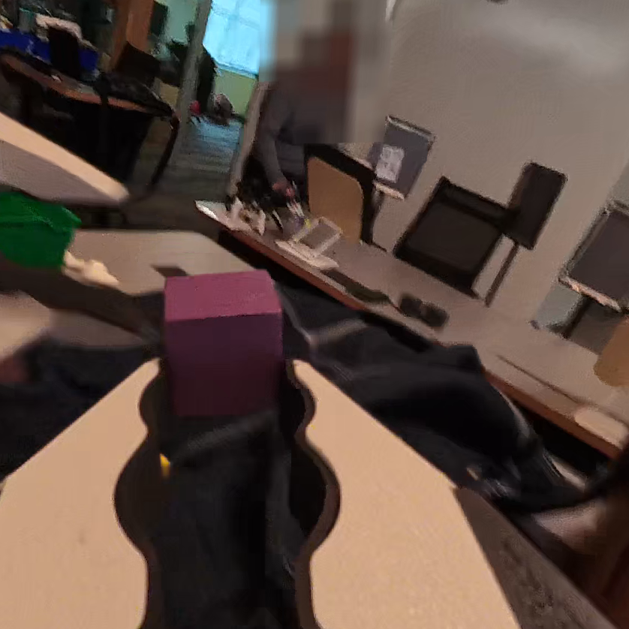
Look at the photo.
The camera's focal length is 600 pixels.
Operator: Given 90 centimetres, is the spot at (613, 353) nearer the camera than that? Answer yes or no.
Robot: no
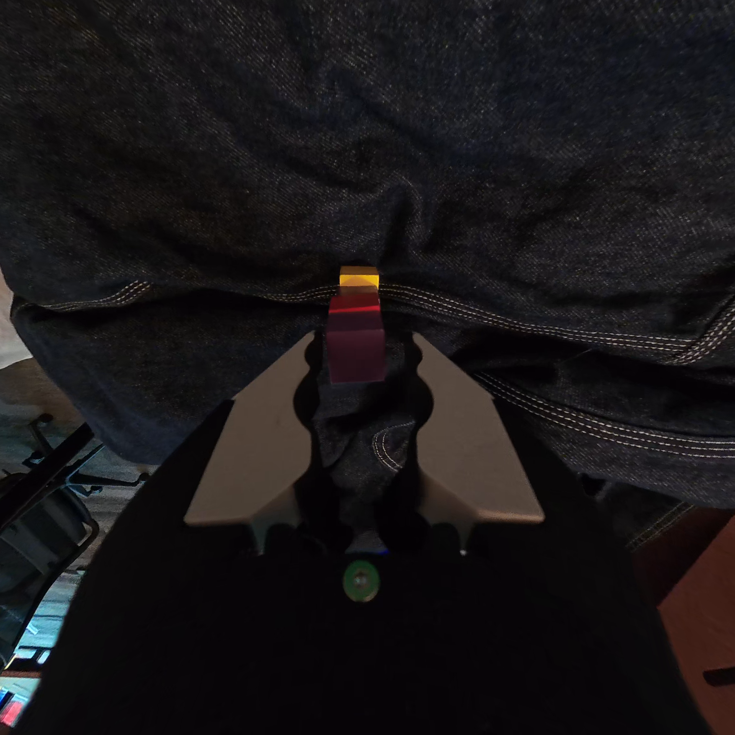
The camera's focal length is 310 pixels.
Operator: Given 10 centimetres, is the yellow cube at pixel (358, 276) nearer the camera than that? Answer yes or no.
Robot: no
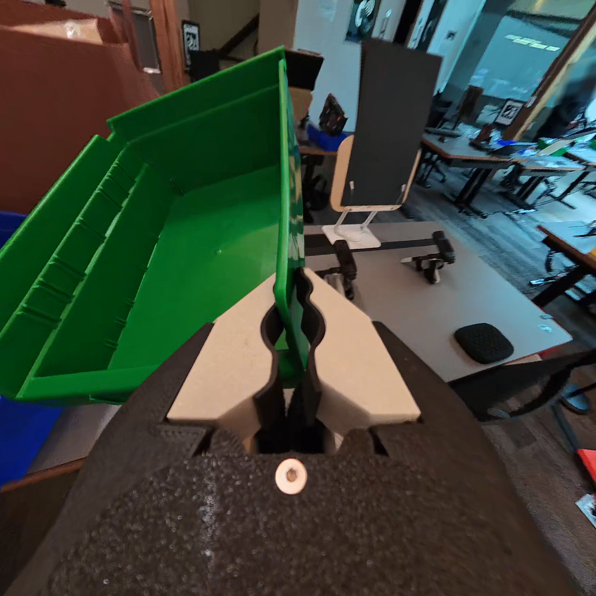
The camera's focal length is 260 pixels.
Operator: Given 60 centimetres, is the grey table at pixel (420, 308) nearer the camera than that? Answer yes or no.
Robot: no
